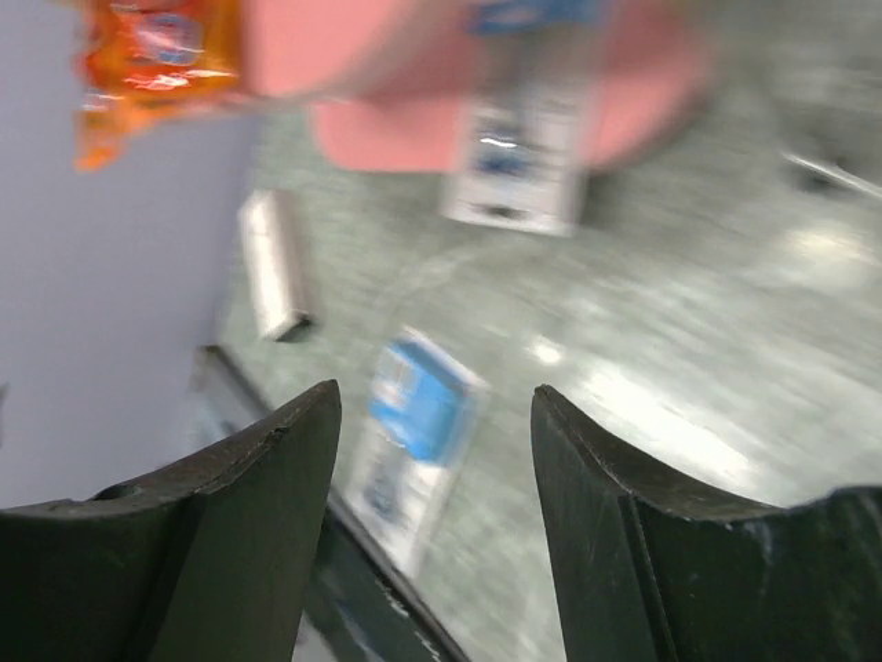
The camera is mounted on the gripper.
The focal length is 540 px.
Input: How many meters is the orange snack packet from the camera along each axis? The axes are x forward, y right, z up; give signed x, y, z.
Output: 0.262, -0.143, 0.130
